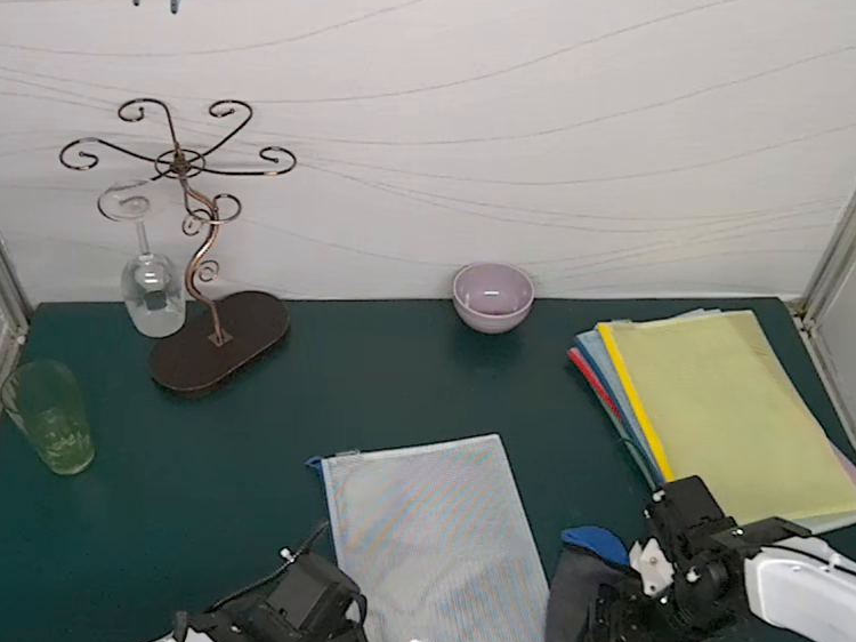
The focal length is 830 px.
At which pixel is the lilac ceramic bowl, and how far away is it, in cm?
(489, 299), 121.4 cm
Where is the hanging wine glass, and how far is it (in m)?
(150, 301), 0.981 m
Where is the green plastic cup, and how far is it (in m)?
(56, 427), 1.013 m
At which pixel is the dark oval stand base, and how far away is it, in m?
(223, 342), 1.185 m
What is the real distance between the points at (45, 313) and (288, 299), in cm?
36.5
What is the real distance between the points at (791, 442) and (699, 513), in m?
0.414
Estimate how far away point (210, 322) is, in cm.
115.5
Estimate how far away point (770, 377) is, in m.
1.162
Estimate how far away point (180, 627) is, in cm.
60.6
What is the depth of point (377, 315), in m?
1.200
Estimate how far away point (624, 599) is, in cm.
81.8
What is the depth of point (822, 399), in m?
1.138
